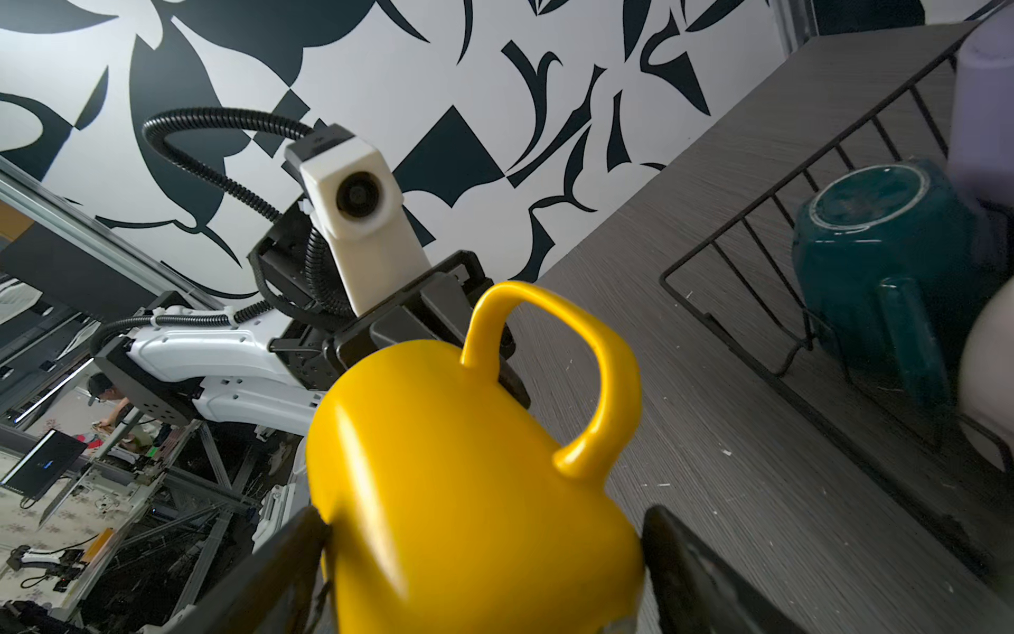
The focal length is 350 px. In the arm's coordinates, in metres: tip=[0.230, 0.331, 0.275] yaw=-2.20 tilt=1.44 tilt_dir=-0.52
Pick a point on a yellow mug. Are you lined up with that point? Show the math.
Yellow mug: at (484, 538)
Going straight down, the gripper lands: below the picture
Gap right in the picture ≈ 0.013 m
Gap up in the picture ≈ -0.013 m (measured in the arm's xy plane; from this camera angle, the point appears above the landing spot)
Picture right, in the arm's axes = (cos(yaw), sin(yaw)) = (cos(-2.20), sin(-2.20)) = (-0.589, -0.808)
Picture up, in the arm's axes = (-sin(yaw), cos(yaw)) = (0.808, -0.589)
Move = gap right × picture right + gap up × picture up = 0.013 × (-0.589, -0.808) + (-0.013) × (0.808, -0.589) = (-0.018, -0.003) m
Target = tip + move = (0.230, 0.331) + (-0.018, -0.003) = (0.212, 0.328) m
Length of the move = √((-0.018)² + (-0.003)²) = 0.018 m
Lined up (within 0.02 m)? 0.018 < 0.02, so yes
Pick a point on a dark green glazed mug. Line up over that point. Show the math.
Dark green glazed mug: at (899, 265)
Going straight down, the gripper lands: below the picture
Gap right in the picture ≈ 0.174 m
Gap up in the picture ≈ 0.117 m
Picture right, in the arm's axes = (cos(yaw), sin(yaw)) = (cos(-2.20), sin(-2.20)) = (-0.589, -0.808)
Picture up, in the arm's axes = (-sin(yaw), cos(yaw)) = (0.808, -0.589)
Move = gap right × picture right + gap up × picture up = 0.174 × (-0.589, -0.808) + 0.117 × (0.808, -0.589) = (-0.008, -0.210) m
Target = tip + move = (0.230, 0.331) + (-0.008, -0.210) = (0.222, 0.121) m
Length of the move = √((-0.008)² + (-0.210)²) = 0.210 m
Already lined up (within 0.02 m)? 0.210 ≥ 0.02, so no
